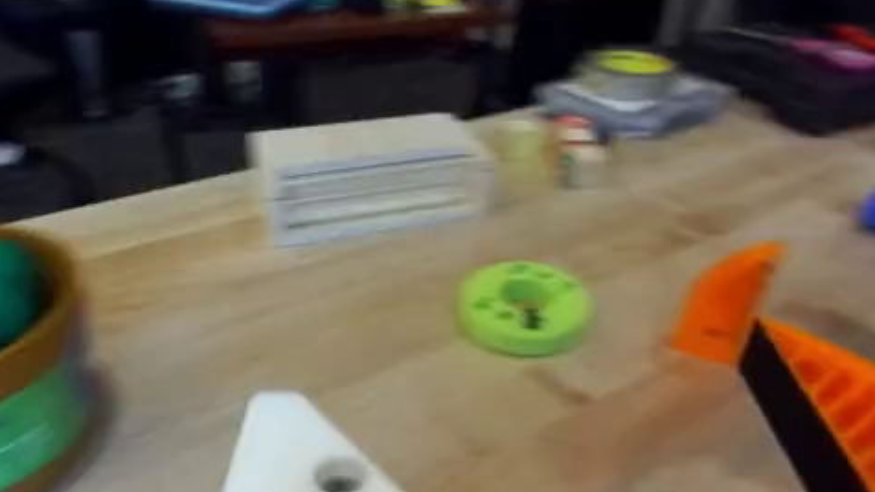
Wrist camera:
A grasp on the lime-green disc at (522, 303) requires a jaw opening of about 9 cm.
